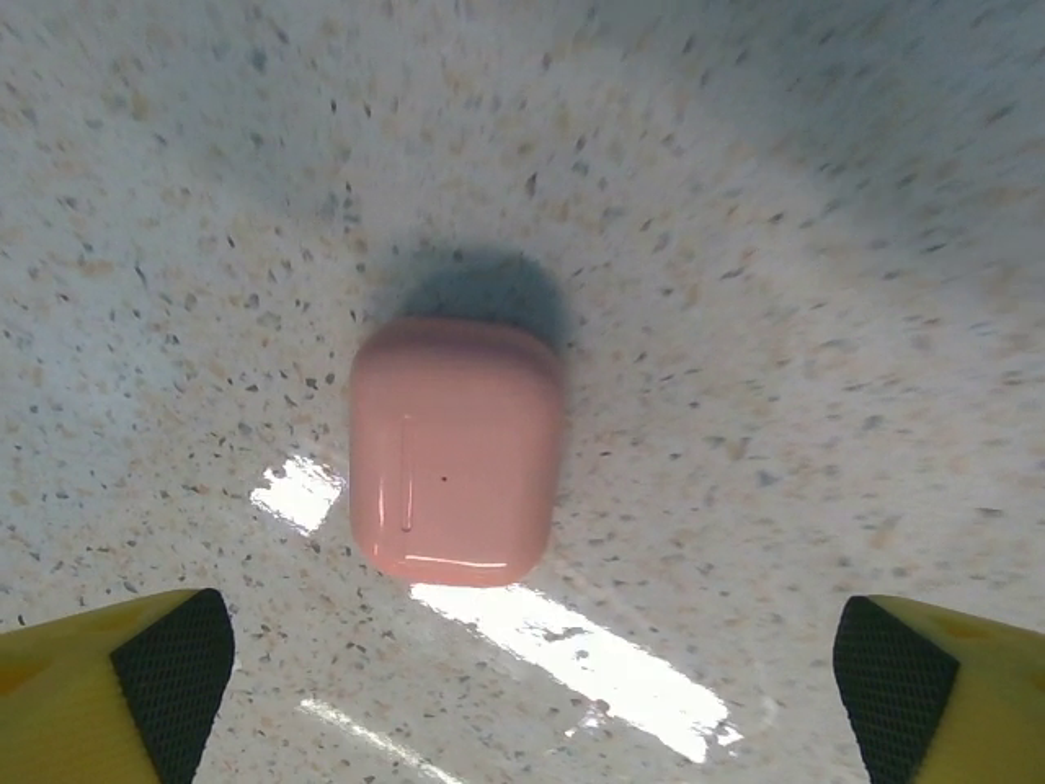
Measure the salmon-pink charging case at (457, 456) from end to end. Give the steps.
Real span: about 5.6 cm
Edge pixels: (457, 320), (457, 583)
Span in the image = 583 - 320 = 263 px
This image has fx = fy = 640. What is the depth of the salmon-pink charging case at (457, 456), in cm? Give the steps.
Distance = focal length * real span / span in the image = 640 * 5.6 / 263 = 13.6 cm
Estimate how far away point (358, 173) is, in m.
0.132
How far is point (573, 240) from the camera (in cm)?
13.2
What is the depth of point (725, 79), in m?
0.120
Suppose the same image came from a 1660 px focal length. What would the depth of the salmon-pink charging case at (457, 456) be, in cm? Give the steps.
Distance = focal length * real span / span in the image = 1660 * 5.6 / 263 = 35.3 cm
